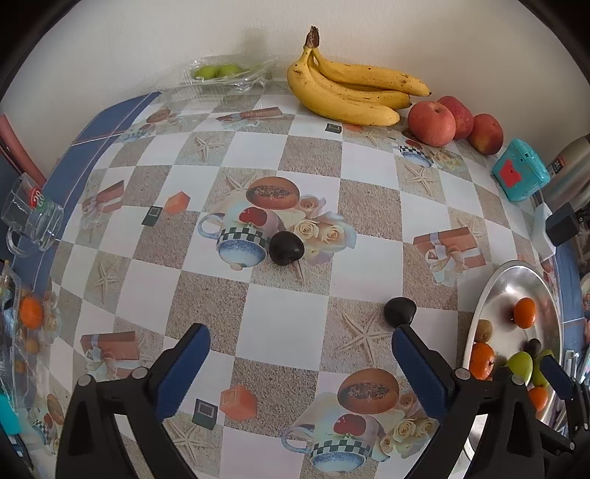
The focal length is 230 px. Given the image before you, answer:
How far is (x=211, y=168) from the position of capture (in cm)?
22.5

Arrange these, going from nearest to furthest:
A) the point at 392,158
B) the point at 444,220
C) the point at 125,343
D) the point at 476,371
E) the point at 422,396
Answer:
the point at 422,396, the point at 476,371, the point at 125,343, the point at 444,220, the point at 392,158

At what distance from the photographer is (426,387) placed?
0.068 meters

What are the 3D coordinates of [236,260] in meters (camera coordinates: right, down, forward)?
(-0.053, 0.001, 0.190)

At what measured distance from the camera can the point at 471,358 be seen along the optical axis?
0.140 metres

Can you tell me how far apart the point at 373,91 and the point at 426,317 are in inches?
12.56

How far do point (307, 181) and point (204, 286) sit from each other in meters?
0.141

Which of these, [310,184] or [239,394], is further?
[310,184]

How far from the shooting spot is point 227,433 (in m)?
0.134

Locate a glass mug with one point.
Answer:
(31, 217)

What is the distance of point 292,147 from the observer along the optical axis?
0.237 meters

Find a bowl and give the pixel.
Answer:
(494, 291)

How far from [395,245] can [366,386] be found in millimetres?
128

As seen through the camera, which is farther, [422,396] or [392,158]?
[392,158]

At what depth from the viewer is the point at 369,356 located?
0.163 meters

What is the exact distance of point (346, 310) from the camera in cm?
17.7

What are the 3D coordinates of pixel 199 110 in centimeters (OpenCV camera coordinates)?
(-15.7, -23.6, 27.7)

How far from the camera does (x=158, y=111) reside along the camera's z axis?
0.285m

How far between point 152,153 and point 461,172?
429mm
